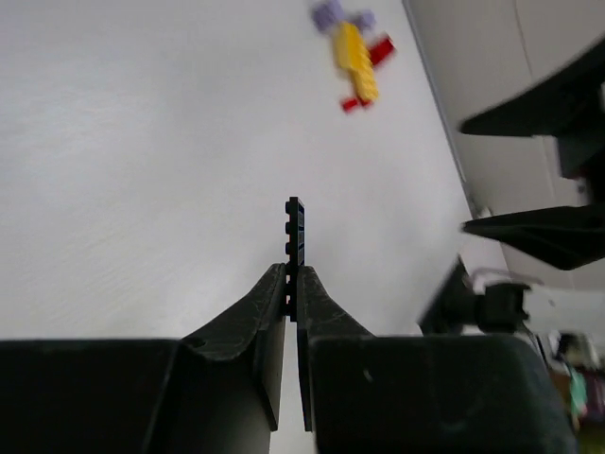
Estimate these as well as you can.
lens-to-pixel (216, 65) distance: 38.5cm
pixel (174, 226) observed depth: 34.2cm
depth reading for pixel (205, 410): 4.7cm
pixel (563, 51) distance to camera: 61.8cm
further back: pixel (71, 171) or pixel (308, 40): Pixel (308, 40)
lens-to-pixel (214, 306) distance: 36.5cm
